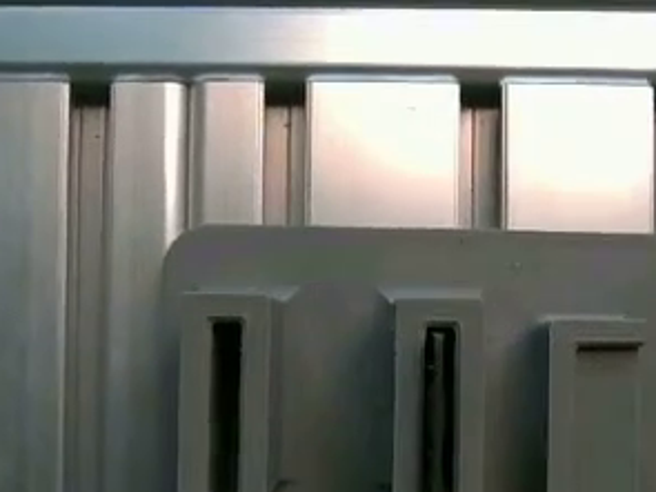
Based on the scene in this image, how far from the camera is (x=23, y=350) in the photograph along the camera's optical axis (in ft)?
0.57

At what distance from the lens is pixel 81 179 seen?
0.18 metres

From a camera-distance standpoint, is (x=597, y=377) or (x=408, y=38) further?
(x=408, y=38)

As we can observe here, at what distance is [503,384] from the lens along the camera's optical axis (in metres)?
0.17

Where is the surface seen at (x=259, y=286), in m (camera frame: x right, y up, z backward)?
(-0.013, -0.008, -0.170)

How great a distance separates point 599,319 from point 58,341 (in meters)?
0.10

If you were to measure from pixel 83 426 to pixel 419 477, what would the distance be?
0.07 meters

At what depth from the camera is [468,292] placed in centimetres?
16.9

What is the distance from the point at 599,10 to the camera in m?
0.18

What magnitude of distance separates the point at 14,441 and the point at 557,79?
13.0 cm

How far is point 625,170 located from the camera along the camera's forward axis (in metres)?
0.18

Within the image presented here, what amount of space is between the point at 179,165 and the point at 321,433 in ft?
0.20

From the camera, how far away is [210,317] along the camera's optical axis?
0.15m

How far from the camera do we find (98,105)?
0.599ft

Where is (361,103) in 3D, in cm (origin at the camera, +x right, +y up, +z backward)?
(0.7, 2.8, -17.9)

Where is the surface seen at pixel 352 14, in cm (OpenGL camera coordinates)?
(0.5, 4.6, -18.1)

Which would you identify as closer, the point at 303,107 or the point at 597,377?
the point at 597,377

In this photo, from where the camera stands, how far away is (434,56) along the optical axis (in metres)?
0.18

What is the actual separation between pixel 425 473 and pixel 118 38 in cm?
10.4

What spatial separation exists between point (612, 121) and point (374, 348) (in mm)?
66
